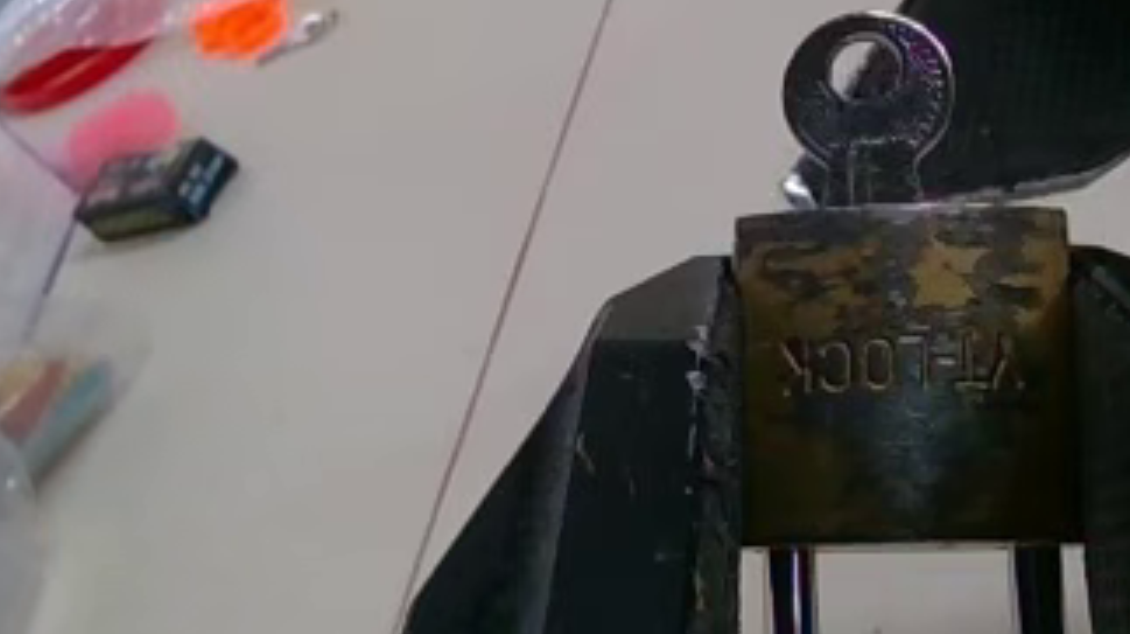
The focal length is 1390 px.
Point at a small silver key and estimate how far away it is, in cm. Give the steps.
Pixel: (865, 124)
Endpoints: (785, 108), (949, 108)
Size in the image = 949 − 785 = 164 px
Physical size ≈ 1.2 cm
Distance = focal length × physical size / size in the image = 1390 × 1.2 / 164 = 10.2 cm
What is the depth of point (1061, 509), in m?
0.090
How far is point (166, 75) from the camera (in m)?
0.489
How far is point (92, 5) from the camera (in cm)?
54.3
